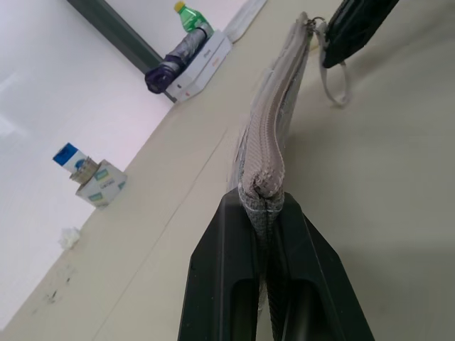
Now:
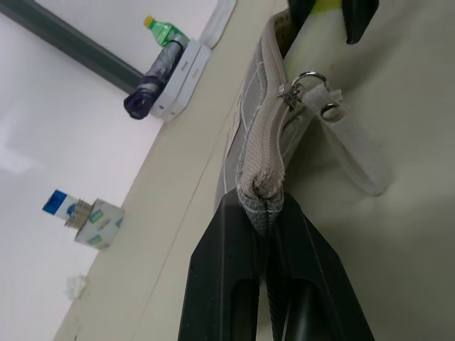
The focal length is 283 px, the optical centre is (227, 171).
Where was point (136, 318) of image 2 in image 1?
[142, 256]
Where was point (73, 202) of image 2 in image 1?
[82, 157]
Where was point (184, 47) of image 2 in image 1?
[208, 36]
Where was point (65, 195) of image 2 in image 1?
[76, 150]
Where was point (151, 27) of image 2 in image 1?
[180, 12]
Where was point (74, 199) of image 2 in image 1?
[83, 155]
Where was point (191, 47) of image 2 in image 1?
[215, 38]
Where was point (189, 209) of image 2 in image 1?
[203, 171]
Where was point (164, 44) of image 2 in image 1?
[189, 30]
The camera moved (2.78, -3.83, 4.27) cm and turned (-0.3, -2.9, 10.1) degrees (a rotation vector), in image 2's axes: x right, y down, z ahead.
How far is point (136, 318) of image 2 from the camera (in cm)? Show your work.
Match in image 1: (142, 256)
Lens distortion: small
Without the rotation = (142, 256) rotated by (0.3, 2.9, -10.1) degrees = (173, 265)
Shift in y = 265 − 318 = -53 px
Pixels from centre = 265 − 171 = 94 px
Depth = (focal length × move down − pixels from centre × move ahead) / shift = (283 × (-3.83) − 94 × 4.27) / (-53) = (-1083.89 − 401.38) / (-53) = -1485.27 / (-53) = 28.0 cm
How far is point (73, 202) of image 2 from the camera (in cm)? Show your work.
Match in image 1: (82, 157)
Lens distortion: small
Without the rotation = (82, 157) rotated by (0.3, 2.9, -10.1) degrees = (99, 180)
Shift in x = 99 − 73 = 26 px
Pixels from centre = 99 − 227 = -128 px
Depth = (focal length × move right − pixels from centre × move ahead) / shift = (283 × 2.78 − (-128) × 4.27) / 26 = (786.74 − (-546.56)) / 26 = 1333.3 / 26 = 51.3 cm
